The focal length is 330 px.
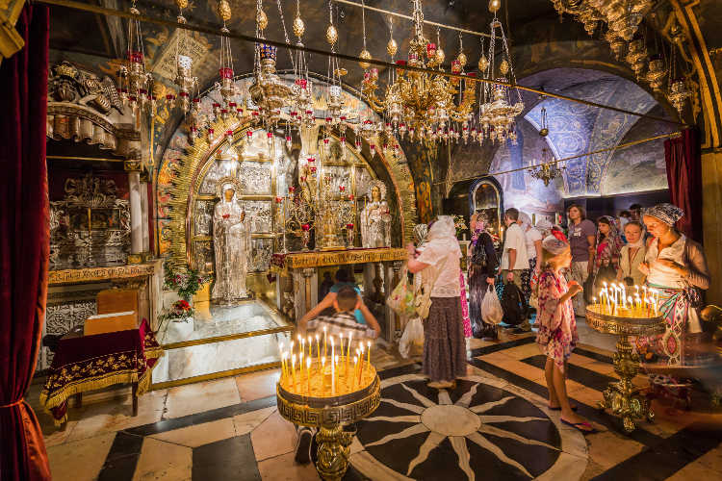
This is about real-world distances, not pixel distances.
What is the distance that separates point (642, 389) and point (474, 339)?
2.44 metres

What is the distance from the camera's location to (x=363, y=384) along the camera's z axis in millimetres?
1990

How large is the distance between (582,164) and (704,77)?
922 centimetres

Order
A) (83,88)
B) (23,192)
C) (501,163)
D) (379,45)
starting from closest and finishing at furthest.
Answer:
(23,192) < (83,88) < (379,45) < (501,163)

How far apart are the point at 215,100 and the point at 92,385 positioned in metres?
6.74

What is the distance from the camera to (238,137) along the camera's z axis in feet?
28.1

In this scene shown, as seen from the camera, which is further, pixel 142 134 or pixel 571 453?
pixel 142 134

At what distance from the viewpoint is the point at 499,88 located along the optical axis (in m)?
4.86

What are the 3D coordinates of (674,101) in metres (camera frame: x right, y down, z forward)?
(4.51, -2.00, 4.80)

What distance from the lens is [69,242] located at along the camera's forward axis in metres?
5.70

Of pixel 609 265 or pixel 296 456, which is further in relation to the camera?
pixel 609 265

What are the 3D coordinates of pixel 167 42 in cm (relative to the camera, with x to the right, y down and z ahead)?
(-374, -382, 643)

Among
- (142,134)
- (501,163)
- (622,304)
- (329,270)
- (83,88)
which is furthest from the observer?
(501,163)

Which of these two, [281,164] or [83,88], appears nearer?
[83,88]

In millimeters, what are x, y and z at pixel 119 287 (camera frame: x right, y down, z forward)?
(-3629, 703, 5016)

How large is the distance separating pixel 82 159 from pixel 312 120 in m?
3.51

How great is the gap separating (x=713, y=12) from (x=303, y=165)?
782 cm

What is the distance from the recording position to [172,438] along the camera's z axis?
10.3 ft

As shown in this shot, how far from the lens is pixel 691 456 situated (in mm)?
2709

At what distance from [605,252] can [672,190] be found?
53.2 inches

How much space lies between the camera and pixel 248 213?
889 centimetres

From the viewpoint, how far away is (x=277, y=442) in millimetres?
3039

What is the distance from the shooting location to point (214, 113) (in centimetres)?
790
